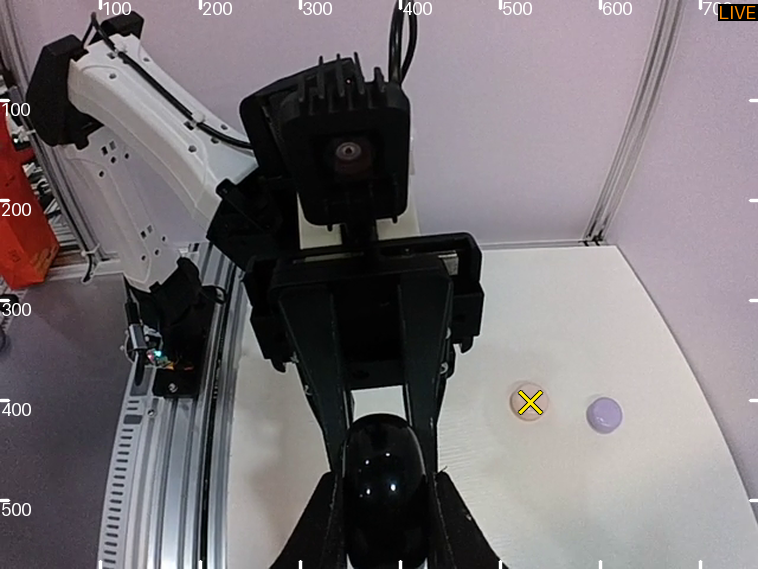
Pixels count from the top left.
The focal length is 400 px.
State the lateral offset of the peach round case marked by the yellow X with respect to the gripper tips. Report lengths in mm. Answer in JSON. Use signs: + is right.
{"right_mm": 193}
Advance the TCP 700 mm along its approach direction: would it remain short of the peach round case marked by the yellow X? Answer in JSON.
{"answer": false}
